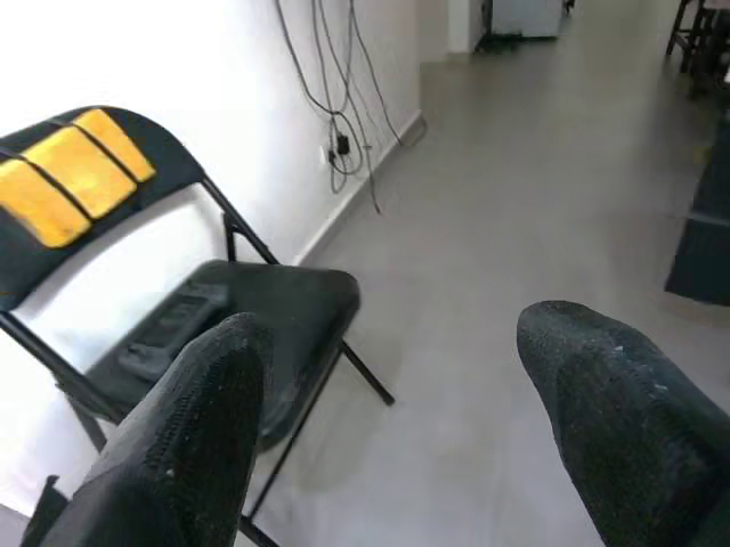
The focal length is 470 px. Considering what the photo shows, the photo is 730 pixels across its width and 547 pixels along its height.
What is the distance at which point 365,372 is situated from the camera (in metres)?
1.031

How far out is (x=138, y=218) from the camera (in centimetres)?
86.4

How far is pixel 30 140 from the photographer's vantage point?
0.645 m

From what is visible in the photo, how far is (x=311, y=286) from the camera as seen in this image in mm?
855

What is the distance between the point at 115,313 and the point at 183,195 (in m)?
0.266

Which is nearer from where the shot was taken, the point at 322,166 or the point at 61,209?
the point at 61,209

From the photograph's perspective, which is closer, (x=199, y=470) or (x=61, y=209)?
(x=199, y=470)

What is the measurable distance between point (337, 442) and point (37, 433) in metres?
0.535

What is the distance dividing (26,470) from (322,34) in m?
1.265

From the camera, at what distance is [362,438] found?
3.221 feet

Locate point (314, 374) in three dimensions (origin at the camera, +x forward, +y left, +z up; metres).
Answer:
(0.728, 0.083, -0.160)

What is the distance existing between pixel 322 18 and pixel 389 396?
1.079 m

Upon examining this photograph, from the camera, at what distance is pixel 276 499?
89.7cm

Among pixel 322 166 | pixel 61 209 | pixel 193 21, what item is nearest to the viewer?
pixel 61 209

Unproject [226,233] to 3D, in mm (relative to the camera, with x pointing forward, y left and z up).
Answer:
(937, 283, 78)

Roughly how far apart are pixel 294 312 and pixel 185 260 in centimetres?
32.3

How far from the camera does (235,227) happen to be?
92.1 centimetres

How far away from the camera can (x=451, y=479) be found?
2.925ft

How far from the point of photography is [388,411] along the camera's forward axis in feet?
3.373

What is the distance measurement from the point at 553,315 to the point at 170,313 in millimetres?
804

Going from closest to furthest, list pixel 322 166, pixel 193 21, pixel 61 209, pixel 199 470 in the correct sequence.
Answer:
1. pixel 199 470
2. pixel 61 209
3. pixel 193 21
4. pixel 322 166

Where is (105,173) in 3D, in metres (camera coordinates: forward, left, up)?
(0.709, 0.399, 0.149)

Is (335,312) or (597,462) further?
(335,312)
